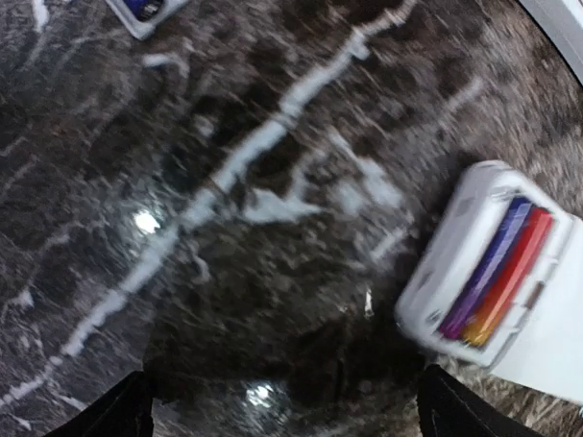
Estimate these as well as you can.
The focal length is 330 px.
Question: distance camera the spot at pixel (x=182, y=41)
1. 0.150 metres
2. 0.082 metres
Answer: 2

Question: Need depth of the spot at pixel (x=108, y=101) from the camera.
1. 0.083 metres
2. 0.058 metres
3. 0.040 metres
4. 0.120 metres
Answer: 1

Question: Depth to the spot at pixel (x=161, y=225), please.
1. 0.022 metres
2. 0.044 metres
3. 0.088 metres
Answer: 3

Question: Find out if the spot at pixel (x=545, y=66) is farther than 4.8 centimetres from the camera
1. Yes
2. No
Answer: 1

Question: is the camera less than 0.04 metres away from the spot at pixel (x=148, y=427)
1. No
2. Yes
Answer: 1

